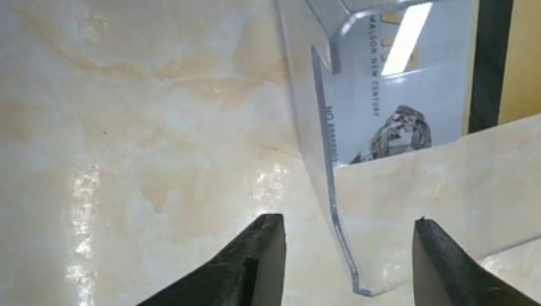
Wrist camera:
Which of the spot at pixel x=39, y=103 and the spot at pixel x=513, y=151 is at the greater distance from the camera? the spot at pixel x=513, y=151
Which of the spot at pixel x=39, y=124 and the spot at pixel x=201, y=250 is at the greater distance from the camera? the spot at pixel x=201, y=250
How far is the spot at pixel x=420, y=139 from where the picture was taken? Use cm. 22.1 centimetres
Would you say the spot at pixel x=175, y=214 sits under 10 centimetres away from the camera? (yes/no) no
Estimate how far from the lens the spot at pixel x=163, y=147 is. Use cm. 19.9 centimetres
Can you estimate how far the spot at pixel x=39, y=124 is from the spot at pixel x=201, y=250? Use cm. 8.2 centimetres
